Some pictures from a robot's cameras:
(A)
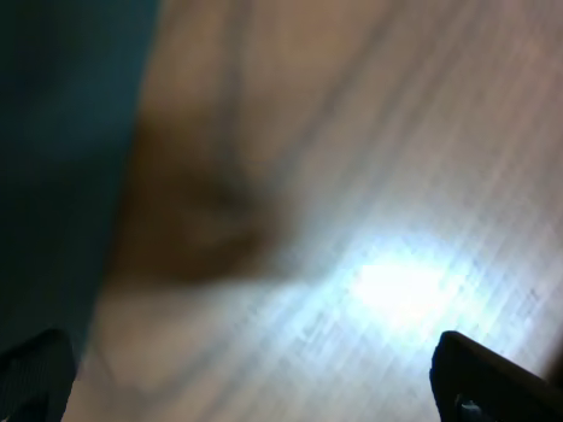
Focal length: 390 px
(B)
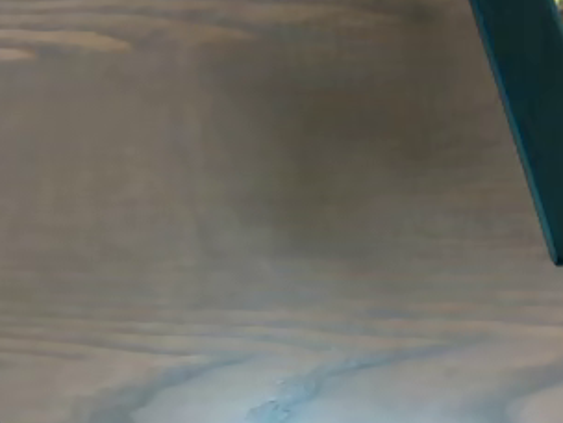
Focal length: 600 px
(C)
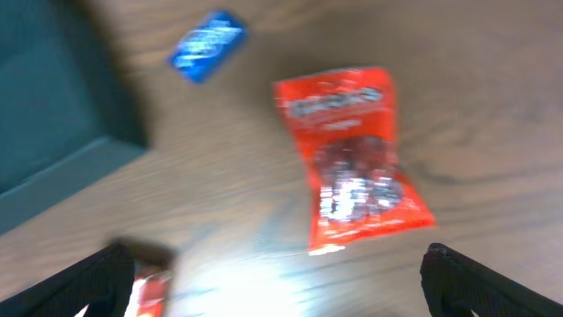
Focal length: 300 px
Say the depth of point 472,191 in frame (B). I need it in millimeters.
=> Estimated at 325 mm.
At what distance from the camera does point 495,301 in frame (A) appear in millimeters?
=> Approximately 171 mm.
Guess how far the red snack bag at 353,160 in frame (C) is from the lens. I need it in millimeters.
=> It's 262 mm away.
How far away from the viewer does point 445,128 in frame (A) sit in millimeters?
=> Looks like 160 mm.
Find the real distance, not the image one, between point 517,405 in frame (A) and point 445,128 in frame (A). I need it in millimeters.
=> Somewhere around 116 mm.
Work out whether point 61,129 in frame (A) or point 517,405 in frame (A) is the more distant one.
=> Point 61,129 in frame (A) is more distant.
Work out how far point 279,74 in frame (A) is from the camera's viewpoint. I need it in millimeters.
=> Estimated at 148 mm.
